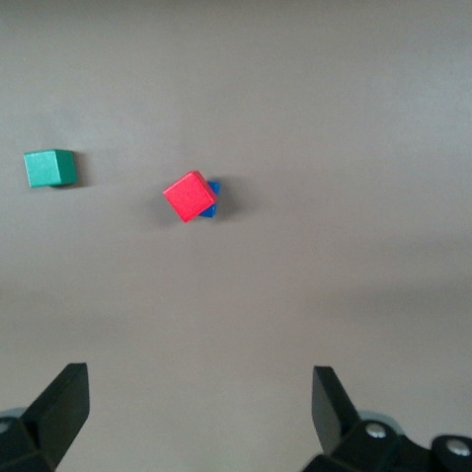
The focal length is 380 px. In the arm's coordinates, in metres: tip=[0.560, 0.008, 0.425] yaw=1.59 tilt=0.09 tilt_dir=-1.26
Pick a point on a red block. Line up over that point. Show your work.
Red block: at (191, 195)
Spot straight below the gripper: (243, 236)
Offset right in the picture ≈ -0.061 m
Offset up in the picture ≈ 0.066 m
Picture right, in the arm's axes = (cos(yaw), sin(yaw)) = (cos(1.59), sin(1.59)) = (-0.019, 1.000)
Picture up, in the arm's axes = (-sin(yaw), cos(yaw)) = (-1.000, -0.019)
Move = offset right * picture right + offset up * picture up = -0.061 * (-0.019, 1.000) + 0.066 * (-1.000, -0.019) = (-0.065, -0.062) m
Goal = tip + move = (0.560, 0.008) + (-0.065, -0.062) = (0.495, -0.054) m
Length of the move = sqrt((-0.065)^2 + (-0.062)^2) = 0.090 m
Lined up already (within 0.02 m)? 0.090 >= 0.02, so no
